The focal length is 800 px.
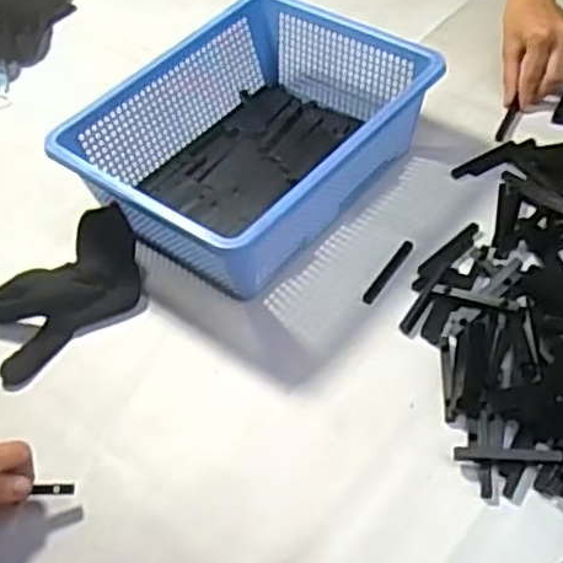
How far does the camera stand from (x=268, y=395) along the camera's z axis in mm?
652

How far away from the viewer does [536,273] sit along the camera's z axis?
0.688 m

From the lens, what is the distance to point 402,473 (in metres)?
0.588

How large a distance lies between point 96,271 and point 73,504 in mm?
227

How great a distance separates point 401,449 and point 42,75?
717mm

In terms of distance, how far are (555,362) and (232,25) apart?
19.66 inches

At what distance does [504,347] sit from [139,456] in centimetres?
30.2

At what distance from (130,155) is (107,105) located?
2.18 inches

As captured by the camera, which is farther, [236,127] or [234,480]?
[236,127]

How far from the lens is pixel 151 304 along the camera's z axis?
738mm

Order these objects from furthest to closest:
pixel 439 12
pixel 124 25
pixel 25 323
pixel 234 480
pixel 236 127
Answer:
1. pixel 124 25
2. pixel 439 12
3. pixel 236 127
4. pixel 25 323
5. pixel 234 480

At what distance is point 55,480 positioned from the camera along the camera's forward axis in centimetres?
60.9

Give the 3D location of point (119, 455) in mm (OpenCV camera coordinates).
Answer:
(-126, 136, 630)

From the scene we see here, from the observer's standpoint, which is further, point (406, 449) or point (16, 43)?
point (16, 43)

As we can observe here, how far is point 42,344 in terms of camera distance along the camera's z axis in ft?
2.328

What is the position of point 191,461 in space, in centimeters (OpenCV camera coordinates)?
(-6.9, 13.8, 61.7)

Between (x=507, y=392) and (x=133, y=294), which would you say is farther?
(x=133, y=294)

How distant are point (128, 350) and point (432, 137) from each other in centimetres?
38.4

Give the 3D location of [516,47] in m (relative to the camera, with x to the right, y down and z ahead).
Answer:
(0.250, -0.249, 0.851)

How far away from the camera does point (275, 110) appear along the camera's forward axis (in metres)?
0.893

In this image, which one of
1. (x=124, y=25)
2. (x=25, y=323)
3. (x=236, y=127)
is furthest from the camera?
(x=124, y=25)

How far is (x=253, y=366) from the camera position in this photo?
0.676m

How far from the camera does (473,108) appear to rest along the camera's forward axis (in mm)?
863
